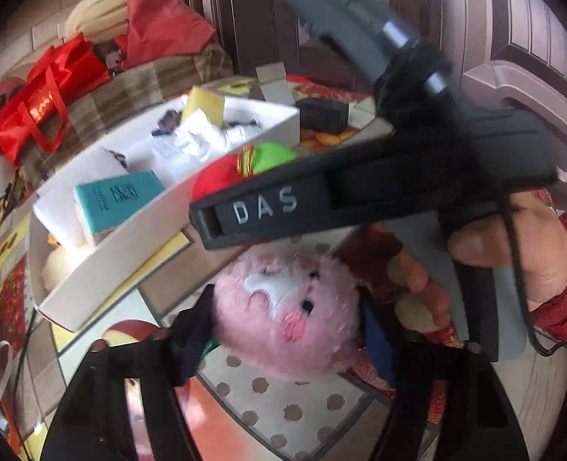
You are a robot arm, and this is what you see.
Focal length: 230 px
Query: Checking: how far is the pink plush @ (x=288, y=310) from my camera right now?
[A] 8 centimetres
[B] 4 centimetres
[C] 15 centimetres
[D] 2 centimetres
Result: A
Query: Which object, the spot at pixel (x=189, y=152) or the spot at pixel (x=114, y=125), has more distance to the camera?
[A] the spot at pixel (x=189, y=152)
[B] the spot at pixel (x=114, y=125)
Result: B
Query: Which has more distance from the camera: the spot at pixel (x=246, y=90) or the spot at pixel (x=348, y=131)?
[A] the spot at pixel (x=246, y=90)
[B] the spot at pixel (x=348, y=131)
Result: A
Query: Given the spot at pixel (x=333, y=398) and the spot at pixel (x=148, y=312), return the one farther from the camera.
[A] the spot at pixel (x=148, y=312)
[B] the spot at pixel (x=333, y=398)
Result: A
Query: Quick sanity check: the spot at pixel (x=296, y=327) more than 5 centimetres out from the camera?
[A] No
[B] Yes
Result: B
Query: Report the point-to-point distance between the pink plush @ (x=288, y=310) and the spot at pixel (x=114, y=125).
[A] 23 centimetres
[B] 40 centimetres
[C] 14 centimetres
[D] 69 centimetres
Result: D
